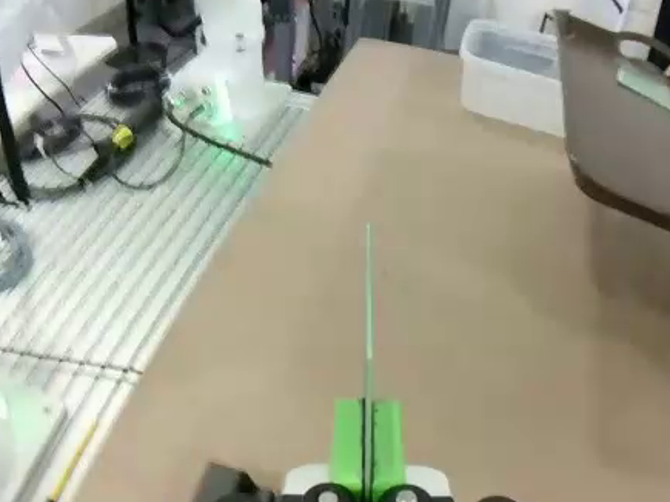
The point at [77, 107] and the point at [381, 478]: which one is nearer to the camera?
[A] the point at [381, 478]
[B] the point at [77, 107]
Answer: [A]
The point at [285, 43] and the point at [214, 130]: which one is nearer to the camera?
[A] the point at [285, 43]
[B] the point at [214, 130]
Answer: [B]
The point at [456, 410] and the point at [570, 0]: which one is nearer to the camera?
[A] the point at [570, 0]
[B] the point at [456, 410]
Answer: [B]
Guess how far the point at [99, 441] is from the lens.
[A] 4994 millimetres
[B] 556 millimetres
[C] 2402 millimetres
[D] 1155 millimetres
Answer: [B]
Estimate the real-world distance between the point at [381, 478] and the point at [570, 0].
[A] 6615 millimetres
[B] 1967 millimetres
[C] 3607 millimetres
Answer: [C]
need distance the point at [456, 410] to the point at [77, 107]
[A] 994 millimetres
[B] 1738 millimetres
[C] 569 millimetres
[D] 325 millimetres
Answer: [A]
